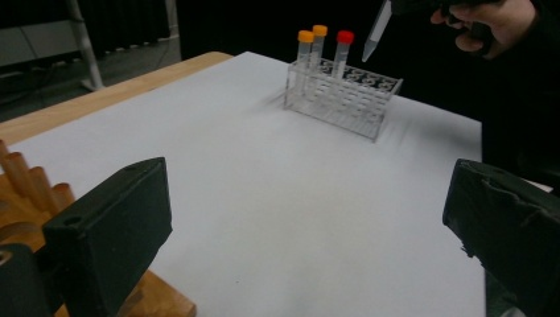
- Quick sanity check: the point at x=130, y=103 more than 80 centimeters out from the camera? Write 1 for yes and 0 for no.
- 0
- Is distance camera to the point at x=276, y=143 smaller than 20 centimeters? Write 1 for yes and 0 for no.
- 0
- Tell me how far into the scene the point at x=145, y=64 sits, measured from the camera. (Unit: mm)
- about 2070 millimeters
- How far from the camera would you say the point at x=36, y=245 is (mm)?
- about 145 millimeters
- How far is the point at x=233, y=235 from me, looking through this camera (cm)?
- about 26.2 centimeters
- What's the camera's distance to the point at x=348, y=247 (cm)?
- about 26.5 centimeters
